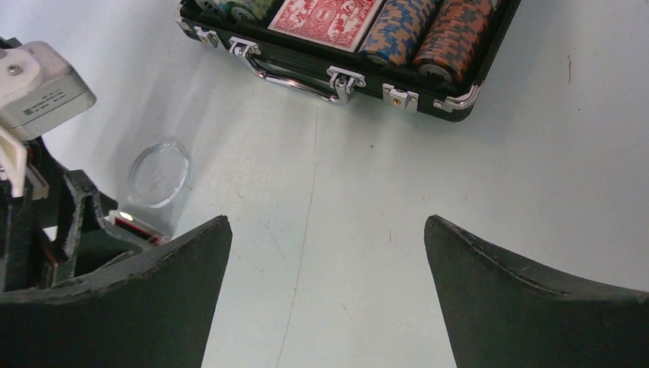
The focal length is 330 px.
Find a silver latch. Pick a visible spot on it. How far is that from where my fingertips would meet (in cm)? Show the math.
Where the fingertips would meet: at (325, 224), depth ≈ 14.9 cm
Silver latch: at (402, 99), depth ≈ 24.2 cm
Ahead = object depth - fingertip depth = 24.2 - 14.9 = 9.3 cm
Right of the fingertips ≈ 5.6 cm
Down from the fingertips ≈ -8.0 cm
Distance = √(ahead² + right² + down²) = √(9.3² + 5.6² + (-8.0)²) = 13.5 cm
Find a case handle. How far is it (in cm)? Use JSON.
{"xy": [345, 80], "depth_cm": 26.1}
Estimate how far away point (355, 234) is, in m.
0.258
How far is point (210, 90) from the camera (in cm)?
33.6
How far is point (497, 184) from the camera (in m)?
0.245
